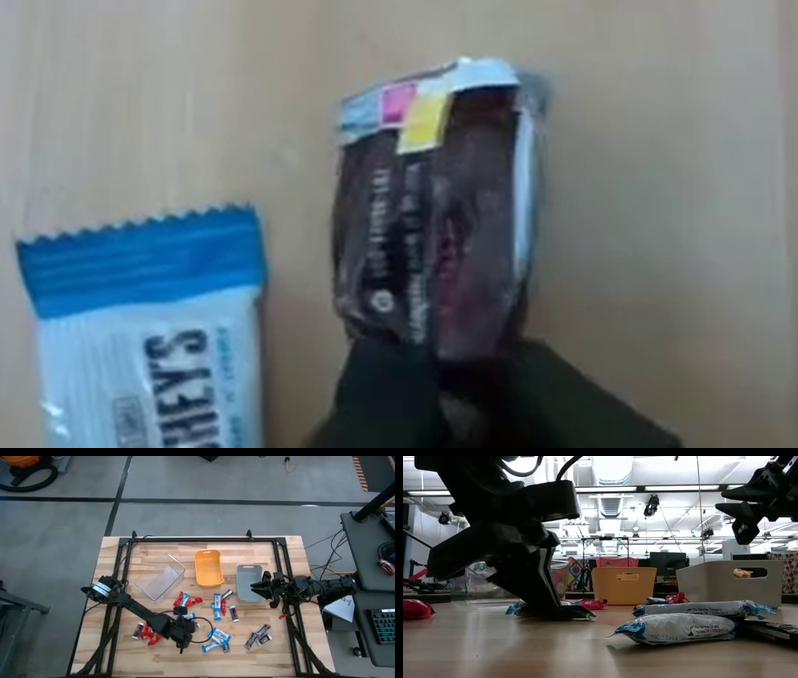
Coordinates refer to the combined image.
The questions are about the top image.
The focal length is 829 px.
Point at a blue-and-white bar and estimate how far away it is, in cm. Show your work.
Location: (154, 393)
Edge pixels: (43, 399), (262, 367)
Span in pixels = sqrt((262 - 43)^2 + (399 - 367)^2) = 221 px
True span: about 2.7 cm
Depth = focal length * true span / span in pixels = 829 * 2.7 / 221 = 10.1 cm
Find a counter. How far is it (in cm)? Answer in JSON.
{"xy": [791, 278], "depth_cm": 9.6}
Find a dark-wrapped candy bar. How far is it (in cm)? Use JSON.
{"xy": [437, 214], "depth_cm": 9.5}
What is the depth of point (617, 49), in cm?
10.4
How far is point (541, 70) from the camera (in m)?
0.106
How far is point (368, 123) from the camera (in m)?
0.104
